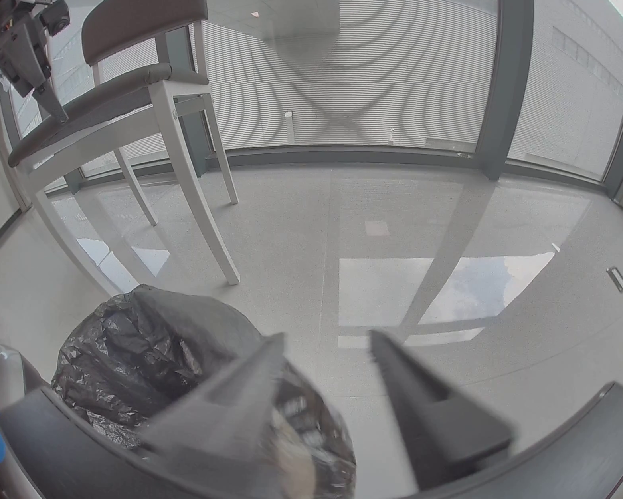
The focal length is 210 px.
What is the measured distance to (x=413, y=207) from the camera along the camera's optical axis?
641mm

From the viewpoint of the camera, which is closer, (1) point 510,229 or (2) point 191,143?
(1) point 510,229

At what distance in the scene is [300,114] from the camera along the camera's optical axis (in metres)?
0.84

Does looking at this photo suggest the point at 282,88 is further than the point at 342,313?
Yes

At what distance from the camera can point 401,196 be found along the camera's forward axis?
0.69 m

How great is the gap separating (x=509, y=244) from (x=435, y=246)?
0.27 m

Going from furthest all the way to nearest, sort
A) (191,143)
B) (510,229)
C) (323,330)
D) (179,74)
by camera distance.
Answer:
(191,143) → (510,229) → (323,330) → (179,74)

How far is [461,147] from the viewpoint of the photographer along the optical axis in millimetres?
825

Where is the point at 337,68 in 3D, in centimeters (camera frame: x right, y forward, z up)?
(9.9, 67.9, 76.7)

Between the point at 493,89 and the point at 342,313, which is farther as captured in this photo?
the point at 493,89

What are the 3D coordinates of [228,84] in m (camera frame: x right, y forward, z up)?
(-0.404, 0.755, 0.760)

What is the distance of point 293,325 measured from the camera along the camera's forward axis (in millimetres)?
404

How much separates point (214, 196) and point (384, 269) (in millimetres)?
695

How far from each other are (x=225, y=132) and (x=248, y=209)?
1.847ft

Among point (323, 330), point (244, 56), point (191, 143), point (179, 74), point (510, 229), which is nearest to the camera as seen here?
point (179, 74)

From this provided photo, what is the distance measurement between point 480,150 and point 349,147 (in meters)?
0.70

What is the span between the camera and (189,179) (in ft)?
0.96

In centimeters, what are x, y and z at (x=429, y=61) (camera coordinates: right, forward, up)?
(50.5, 58.6, 79.9)

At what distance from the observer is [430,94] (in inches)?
27.08

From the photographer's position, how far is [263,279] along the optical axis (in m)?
0.49

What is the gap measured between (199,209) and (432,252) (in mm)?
548

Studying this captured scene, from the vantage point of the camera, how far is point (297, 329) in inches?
15.60

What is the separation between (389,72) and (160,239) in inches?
44.13
